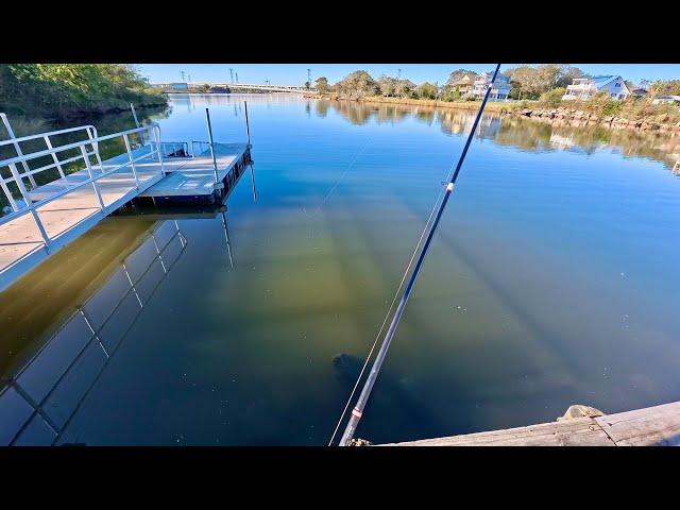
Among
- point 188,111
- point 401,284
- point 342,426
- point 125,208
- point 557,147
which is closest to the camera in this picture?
point 342,426

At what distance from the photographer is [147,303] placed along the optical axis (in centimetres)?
601

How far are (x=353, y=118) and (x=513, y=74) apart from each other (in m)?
47.7

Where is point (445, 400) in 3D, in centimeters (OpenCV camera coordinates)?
(148, 203, 439)

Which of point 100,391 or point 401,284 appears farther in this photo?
point 401,284

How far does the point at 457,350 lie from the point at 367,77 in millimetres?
82690

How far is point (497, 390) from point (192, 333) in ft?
16.0

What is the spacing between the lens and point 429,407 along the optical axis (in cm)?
430

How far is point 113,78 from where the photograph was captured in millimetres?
41094

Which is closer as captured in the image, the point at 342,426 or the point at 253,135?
the point at 342,426

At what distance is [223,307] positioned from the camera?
232 inches

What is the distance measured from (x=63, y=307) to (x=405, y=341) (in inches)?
246

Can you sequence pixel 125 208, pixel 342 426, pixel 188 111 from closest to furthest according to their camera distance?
pixel 342 426, pixel 125 208, pixel 188 111

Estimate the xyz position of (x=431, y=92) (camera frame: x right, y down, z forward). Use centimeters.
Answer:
(1748, -3082, 5981)

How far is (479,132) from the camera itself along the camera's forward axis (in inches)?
1064

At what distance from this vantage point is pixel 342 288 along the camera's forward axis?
6520 millimetres

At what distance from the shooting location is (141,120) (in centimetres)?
3253

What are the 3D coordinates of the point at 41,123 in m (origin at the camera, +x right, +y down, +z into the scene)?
(-21.76, -9.58, 22.95)

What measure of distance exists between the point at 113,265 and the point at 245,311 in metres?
3.82

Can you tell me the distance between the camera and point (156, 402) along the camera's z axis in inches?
166

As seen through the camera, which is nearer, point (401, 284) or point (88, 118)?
point (401, 284)

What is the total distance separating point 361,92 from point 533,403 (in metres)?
79.8

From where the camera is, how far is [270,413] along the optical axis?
4.17 m
